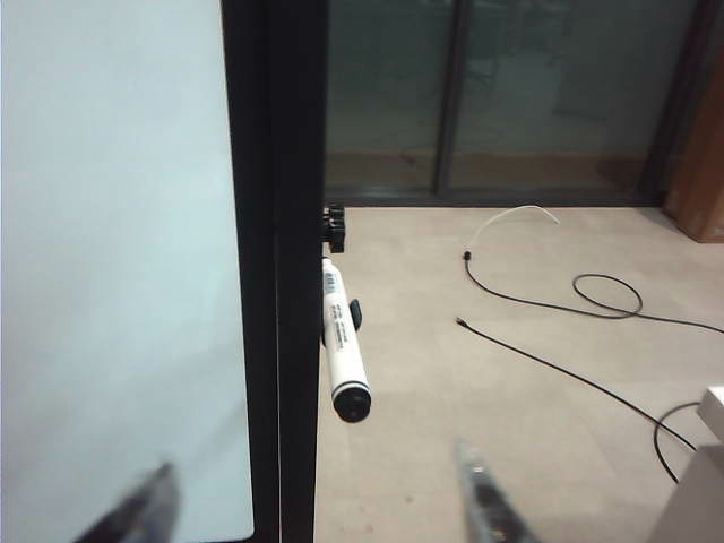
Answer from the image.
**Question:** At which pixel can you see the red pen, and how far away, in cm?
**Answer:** I don't see a red pen.

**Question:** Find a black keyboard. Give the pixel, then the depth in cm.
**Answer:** I can't spot any black keyboard.

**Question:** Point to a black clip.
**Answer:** (334, 226)

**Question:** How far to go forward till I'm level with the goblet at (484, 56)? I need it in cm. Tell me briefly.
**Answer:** I can't see the goblet here.

